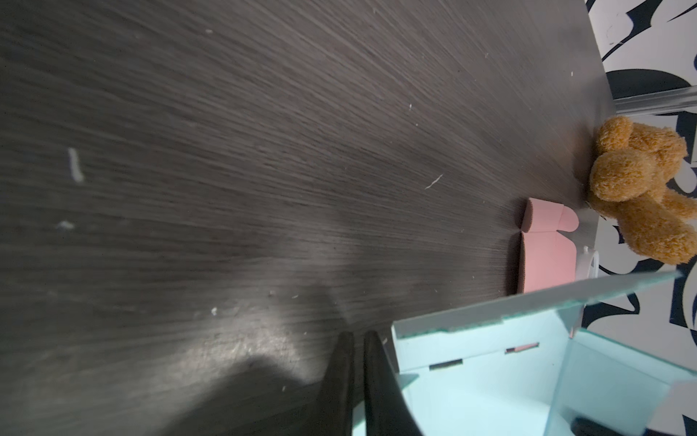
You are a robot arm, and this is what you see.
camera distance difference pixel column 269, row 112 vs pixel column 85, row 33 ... 4 cm
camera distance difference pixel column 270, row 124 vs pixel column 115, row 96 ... 3 cm
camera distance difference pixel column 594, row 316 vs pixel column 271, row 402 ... 50 cm
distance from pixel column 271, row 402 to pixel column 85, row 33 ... 16 cm
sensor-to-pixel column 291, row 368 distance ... 13 cm
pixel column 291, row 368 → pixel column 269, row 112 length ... 12 cm
